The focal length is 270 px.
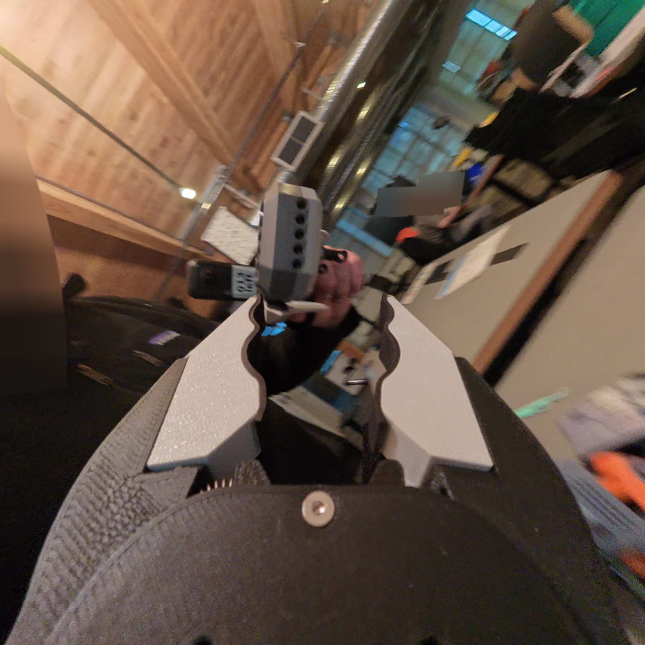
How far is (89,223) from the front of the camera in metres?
2.013

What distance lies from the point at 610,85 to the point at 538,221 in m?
1.427

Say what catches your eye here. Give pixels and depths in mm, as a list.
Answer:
- block (289, 244): 141 mm

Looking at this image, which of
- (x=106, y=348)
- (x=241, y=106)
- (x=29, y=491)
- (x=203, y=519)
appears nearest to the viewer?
(x=203, y=519)

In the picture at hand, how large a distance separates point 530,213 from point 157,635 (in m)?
1.032

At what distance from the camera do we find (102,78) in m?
1.910

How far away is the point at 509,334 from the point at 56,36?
282.4 centimetres

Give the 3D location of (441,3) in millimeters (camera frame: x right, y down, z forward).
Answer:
(2203, -5885, 4993)

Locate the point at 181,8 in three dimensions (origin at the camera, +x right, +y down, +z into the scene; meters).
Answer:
(-1.091, -2.422, 2.090)

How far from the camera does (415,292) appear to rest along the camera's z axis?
5.190 feet

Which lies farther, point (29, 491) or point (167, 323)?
point (167, 323)

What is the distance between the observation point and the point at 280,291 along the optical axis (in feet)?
0.497

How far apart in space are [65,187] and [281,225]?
2883mm

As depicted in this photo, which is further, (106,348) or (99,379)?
(106,348)

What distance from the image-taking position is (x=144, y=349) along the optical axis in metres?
0.317

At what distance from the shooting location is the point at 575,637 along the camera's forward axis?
0.037 m

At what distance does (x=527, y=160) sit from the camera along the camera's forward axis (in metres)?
1.530

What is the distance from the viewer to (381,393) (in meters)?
0.078
